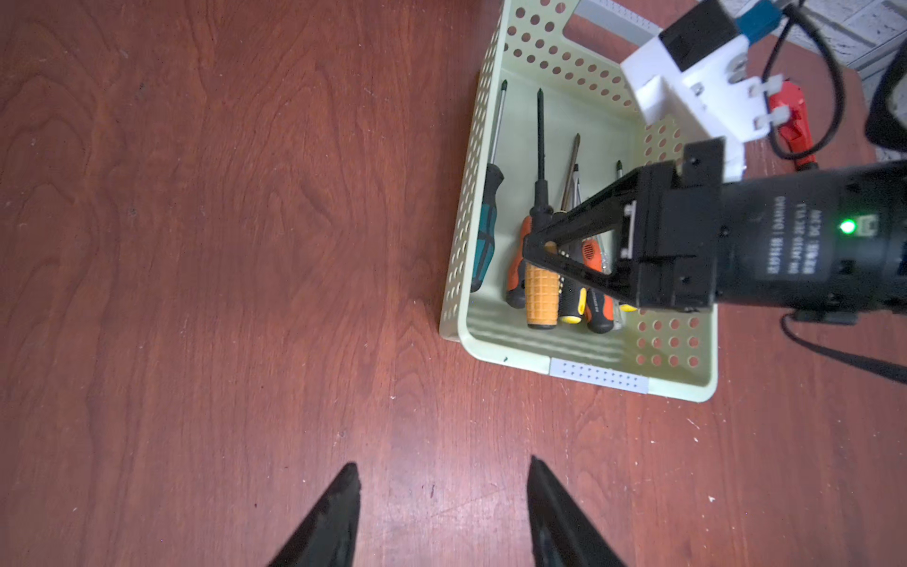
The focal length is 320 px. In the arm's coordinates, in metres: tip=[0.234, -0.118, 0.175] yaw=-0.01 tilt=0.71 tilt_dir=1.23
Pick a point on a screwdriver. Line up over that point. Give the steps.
Screwdriver: pixel (543, 282)
Where the gripper would land: (387, 400)
Error right in the image: about 0.119 m
Error up in the image: about 0.087 m
Image right, in the arm's axes = (cos(yaw), sin(yaw)) = (cos(-0.01), sin(-0.01)) = (1.000, -0.010)
Image up, in the arm's axes = (-sin(yaw), cos(yaw)) = (0.010, 1.000)
Move = error right * image right + error up * image up = 0.119 * (1.000, -0.010) + 0.087 * (0.010, 1.000) = (0.120, 0.086) m
Goal = tip + move = (0.234, -0.118) + (0.120, 0.086) = (0.354, -0.032) m
Length of the move = sqrt(0.120^2 + 0.086^2) = 0.148 m
Already lined up (within 0.02 m)? 0.148 >= 0.02, so no
